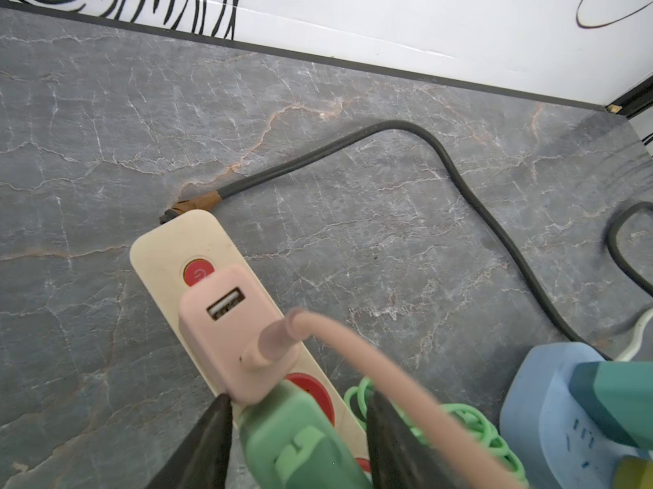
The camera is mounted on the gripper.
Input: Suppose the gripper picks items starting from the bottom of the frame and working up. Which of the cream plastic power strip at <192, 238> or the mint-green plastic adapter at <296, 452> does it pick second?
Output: the cream plastic power strip
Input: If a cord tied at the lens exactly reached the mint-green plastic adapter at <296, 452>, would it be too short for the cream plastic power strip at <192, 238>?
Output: yes
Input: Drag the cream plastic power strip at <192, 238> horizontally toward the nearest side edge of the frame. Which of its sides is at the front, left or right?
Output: left
